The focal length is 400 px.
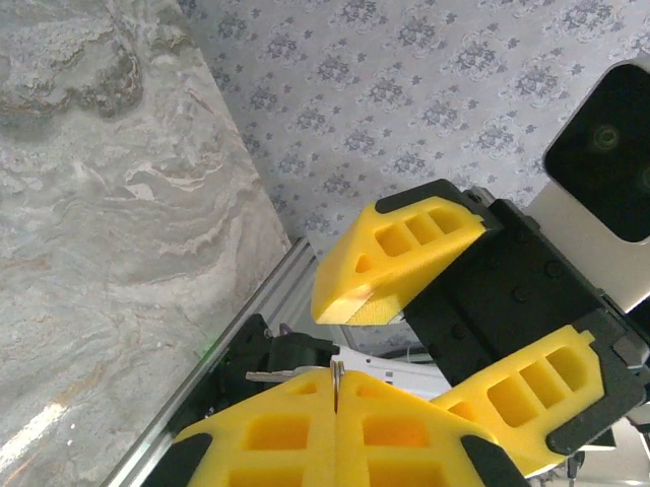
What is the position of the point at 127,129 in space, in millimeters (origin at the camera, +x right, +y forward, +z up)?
(-228, 445, 129)

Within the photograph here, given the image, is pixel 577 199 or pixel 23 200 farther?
pixel 23 200

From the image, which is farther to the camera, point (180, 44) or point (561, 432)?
point (180, 44)

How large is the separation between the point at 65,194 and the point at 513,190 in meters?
0.575

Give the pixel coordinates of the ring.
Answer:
(335,374)

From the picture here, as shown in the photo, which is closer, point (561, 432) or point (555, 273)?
point (561, 432)

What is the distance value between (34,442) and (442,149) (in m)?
0.584

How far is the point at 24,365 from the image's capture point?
0.316 m

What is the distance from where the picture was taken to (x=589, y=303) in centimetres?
13.0

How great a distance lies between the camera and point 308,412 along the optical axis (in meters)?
0.070

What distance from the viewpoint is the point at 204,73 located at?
584mm

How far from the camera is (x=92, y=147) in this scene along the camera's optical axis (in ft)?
1.327

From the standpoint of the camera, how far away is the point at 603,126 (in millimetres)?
121

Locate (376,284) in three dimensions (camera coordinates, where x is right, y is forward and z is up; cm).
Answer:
(1.4, 11.7, -1.2)

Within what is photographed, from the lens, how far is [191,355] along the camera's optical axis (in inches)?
18.32

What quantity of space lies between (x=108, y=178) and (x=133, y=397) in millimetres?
225

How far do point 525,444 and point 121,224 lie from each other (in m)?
0.423

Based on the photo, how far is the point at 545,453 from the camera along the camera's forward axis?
94 millimetres
